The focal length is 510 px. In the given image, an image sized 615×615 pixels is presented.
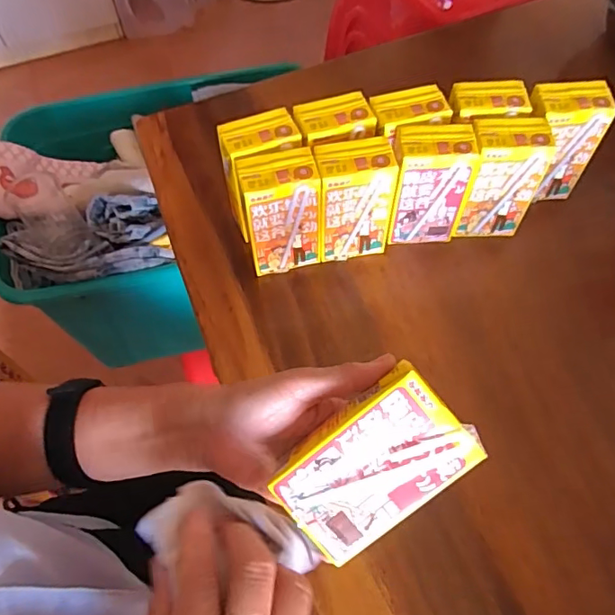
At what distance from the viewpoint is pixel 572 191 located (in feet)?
1.771

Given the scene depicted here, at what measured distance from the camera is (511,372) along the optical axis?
43.5 cm

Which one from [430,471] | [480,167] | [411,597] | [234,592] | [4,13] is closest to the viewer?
[234,592]

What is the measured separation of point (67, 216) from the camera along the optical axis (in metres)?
0.768

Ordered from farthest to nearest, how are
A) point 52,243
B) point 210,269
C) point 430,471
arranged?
1. point 52,243
2. point 210,269
3. point 430,471

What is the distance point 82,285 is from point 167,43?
1.658 m

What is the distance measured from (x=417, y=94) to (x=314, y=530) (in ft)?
1.249

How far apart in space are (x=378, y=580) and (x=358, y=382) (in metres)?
0.160

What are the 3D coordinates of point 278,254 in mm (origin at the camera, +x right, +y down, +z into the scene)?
(-26, -46, 476)

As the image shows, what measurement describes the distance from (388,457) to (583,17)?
0.741 metres

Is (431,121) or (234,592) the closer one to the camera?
(234,592)

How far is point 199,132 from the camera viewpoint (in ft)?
1.951

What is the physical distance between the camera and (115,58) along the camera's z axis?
2070mm

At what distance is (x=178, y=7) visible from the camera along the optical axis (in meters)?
1.944

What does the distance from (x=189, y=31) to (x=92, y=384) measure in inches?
82.30

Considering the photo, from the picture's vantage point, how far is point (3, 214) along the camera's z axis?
0.751 meters

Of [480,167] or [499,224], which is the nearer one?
[480,167]

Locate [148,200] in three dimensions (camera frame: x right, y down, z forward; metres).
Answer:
(-0.221, -0.143, 0.733)

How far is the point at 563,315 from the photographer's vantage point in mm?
474

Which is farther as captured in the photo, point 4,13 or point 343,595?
point 4,13

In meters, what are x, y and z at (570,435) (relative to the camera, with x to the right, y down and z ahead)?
(0.215, 0.107, 0.403)

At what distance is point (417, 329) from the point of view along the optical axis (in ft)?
1.509

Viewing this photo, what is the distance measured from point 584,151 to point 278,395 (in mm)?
395
